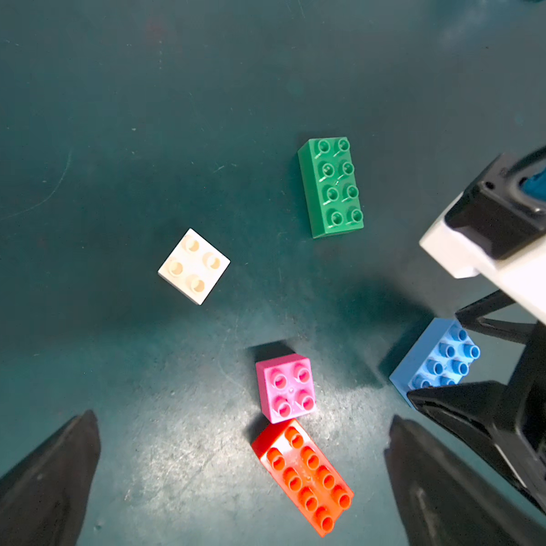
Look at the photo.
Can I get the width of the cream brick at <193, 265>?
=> Somewhere near 3.1 cm.
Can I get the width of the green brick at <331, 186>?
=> Somewhere near 3.7 cm.
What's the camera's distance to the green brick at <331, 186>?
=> 21.1 cm, roughly.
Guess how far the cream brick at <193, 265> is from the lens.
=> It's roughly 18.5 cm from the lens.
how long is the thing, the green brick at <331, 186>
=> Estimated 6.4 cm.
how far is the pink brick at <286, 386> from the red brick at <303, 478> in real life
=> Approximately 5.3 cm.
